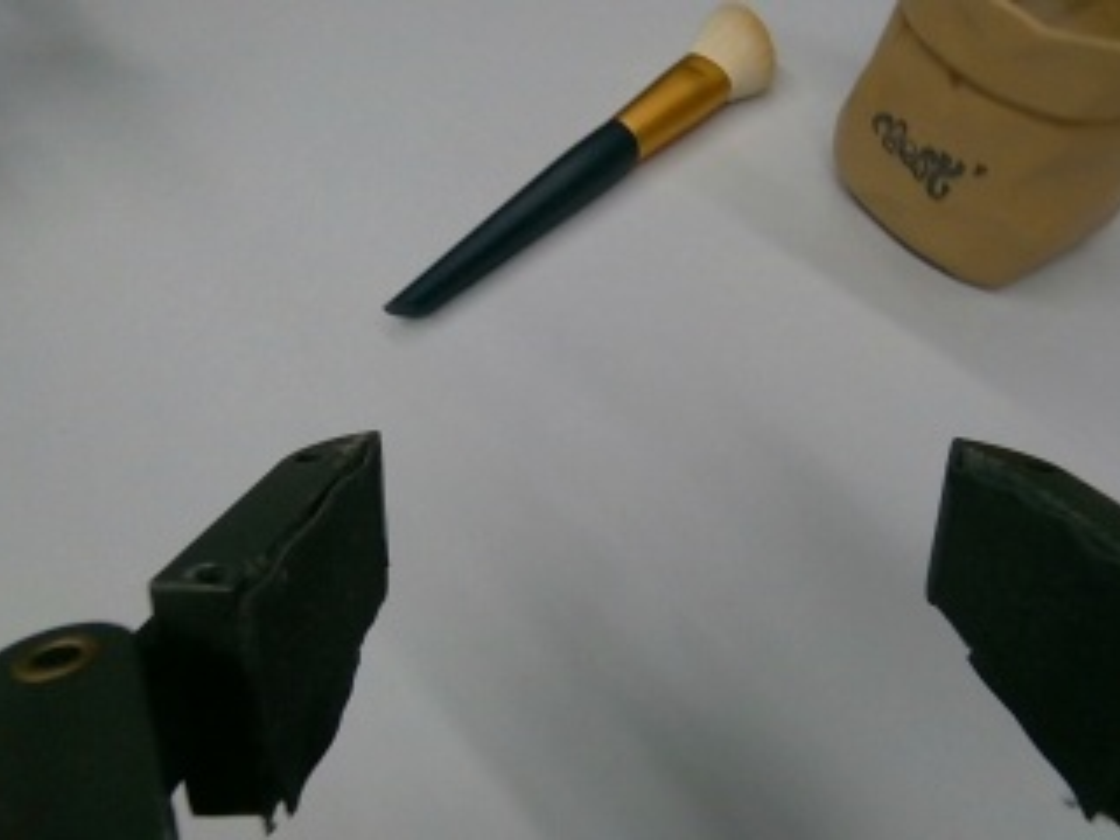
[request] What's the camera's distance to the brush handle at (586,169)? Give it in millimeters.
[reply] Roughly 245 mm
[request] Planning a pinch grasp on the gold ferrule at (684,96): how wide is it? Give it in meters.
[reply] Roughly 0.019 m
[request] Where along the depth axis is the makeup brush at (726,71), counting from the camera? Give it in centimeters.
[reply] Roughly 26.5 cm
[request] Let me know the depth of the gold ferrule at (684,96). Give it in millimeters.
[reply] Roughly 260 mm
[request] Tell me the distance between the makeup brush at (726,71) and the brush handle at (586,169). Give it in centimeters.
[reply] Roughly 6.7 cm
